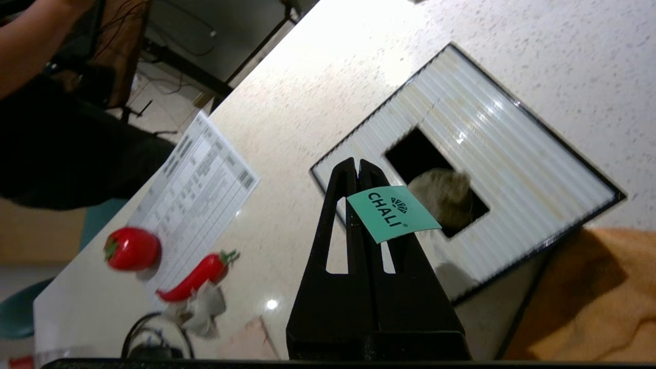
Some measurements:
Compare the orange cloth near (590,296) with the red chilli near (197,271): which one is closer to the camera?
The orange cloth.
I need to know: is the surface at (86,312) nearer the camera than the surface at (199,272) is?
Nope.
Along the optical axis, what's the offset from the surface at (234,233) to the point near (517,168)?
Approx. -30.4 cm.
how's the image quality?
A bit soft and grainy, with glare spots on the table
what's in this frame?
A black gripper holds a green CHALI tag over a table with a white ridged panel that has a dark rectangular opening, a printed sheet, red produce-like items and an orange cloth.
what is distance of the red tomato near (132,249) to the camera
Approx. 52.3 cm.
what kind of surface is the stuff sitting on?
A pale, speckled tabletop.
